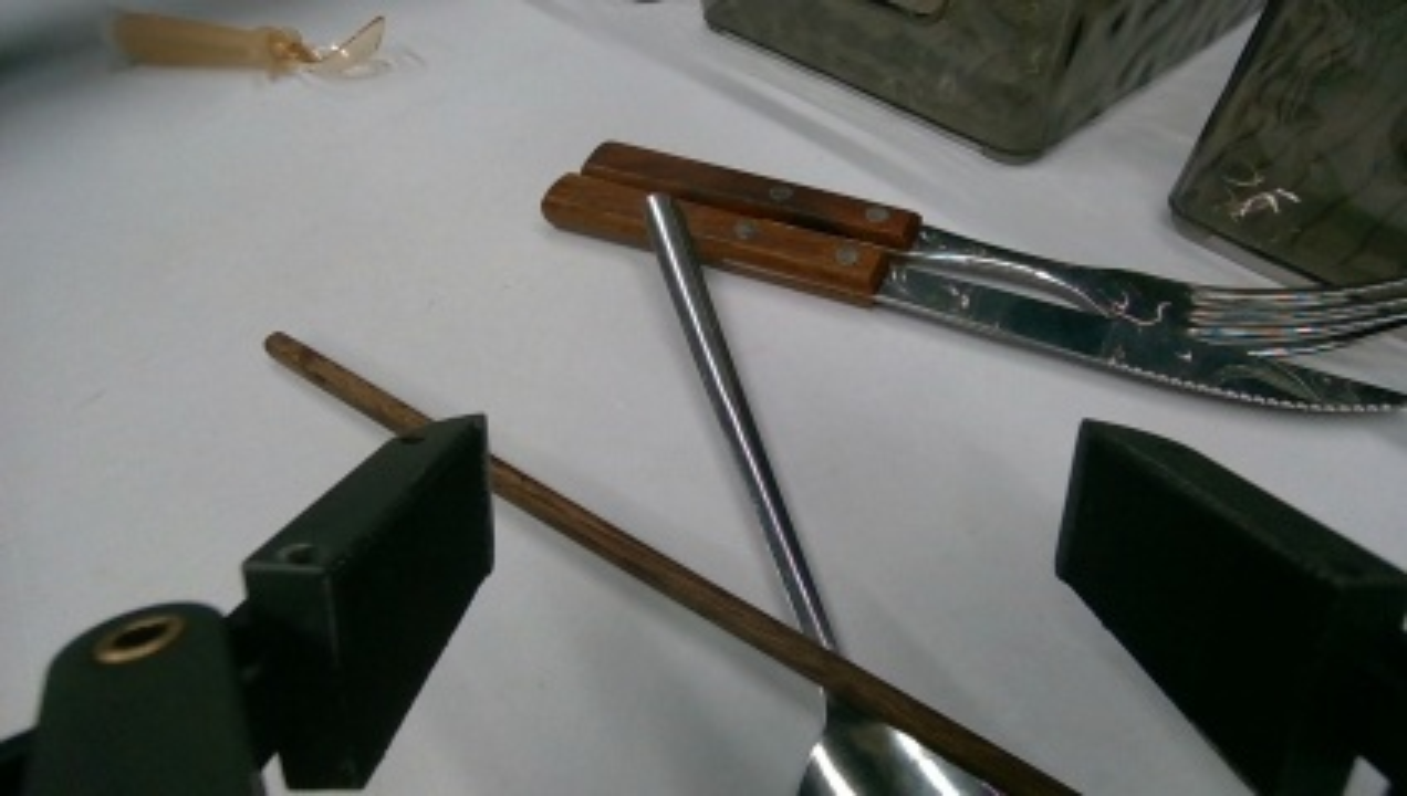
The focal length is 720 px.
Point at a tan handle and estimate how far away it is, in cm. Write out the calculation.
Pixel: (250, 44)
Opposite edges: (113, 37), (302, 47)
Apparent size = √((302 − 113)² + (47 − 37)²) = 189 px
True size ≈ 8.0 cm
Depth = focal length × true size / apparent size = 720 × 8.0 / 189 = 30.5 cm
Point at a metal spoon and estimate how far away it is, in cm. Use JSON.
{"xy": [731, 399], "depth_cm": 16.0}
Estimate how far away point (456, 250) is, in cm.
20.8
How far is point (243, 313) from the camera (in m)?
0.200
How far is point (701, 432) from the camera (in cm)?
15.8
